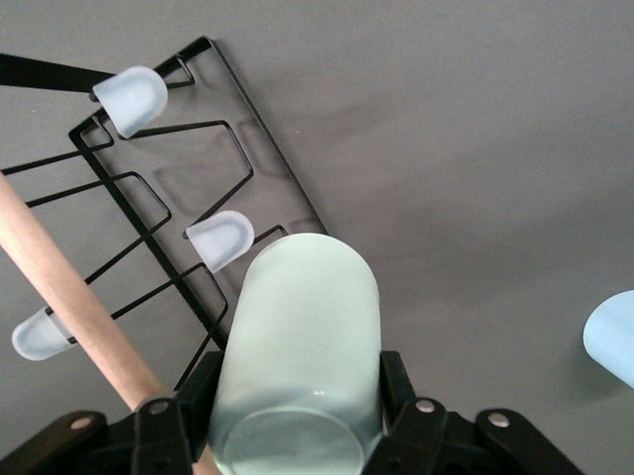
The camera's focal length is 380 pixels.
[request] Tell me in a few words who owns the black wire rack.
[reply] Can't tell from the photo.
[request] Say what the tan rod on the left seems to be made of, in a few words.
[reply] It looks like wood.
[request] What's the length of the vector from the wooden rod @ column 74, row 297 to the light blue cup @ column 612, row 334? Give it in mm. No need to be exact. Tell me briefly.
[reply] ~367 mm
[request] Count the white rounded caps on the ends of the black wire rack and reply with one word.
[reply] Three
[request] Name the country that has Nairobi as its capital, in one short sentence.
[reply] Nairobi is the capital of Kenya.
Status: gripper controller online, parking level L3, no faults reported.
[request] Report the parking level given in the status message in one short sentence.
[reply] The parking level is L3.
